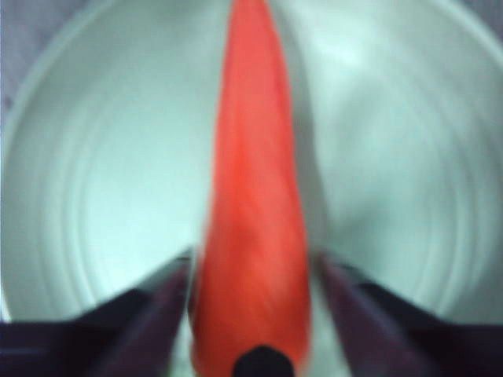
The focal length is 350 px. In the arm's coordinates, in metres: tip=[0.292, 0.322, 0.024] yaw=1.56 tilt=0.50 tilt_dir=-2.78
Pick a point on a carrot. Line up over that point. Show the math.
Carrot: pixel (251, 195)
Going straight down, the gripper lands at: (257, 255)
Offset right in the image ≈ 0.004 m
Offset up in the image ≈ 0.021 m
Image right, in the arm's axes = (cos(yaw), sin(yaw)) = (cos(1.56), sin(1.56)) = (0.011, 1.000)
Image up, in the arm's axes = (-sin(yaw), cos(yaw)) = (-1.000, 0.011)
Move = offset right × image right + offset up × image up = 0.004 × (0.011, 1.000) + 0.021 × (-1.000, 0.011) = (-0.021, 0.004) m
Goal = tip + move = (0.292, 0.322) + (-0.021, 0.004) = (0.271, 0.326) m
Distance to move = √((-0.021)² + 0.004²) = 0.021 m
Lined up before moving (within 0.02 m)? 0.021 ≥ 0.02, so no
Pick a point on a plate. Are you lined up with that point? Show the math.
Plate: pixel (94, 157)
Going straight down, the gripper lands at: (257, 255)
Offset right in the image ≈ -0.078 m
Offset up in the image ≈ 0.041 m
Image right, in the arm's axes = (cos(yaw), sin(yaw)) = (cos(1.56), sin(1.56)) = (0.011, 1.000)
Image up, in the arm's axes = (-sin(yaw), cos(yaw)) = (-1.000, 0.011)
Move = offset right × image right + offset up × image up = -0.078 × (0.011, 1.000) + 0.041 × (-1.000, 0.011) = (-0.042, -0.078) m
Goal = tip + move = (0.292, 0.322) + (-0.042, -0.078) = (0.250, 0.244) m
Distance to move = √((-0.042)² + (-0.078)²) = 0.089 m
Lined up (within 0.02 m)? 0.089 ≥ 0.02, so no
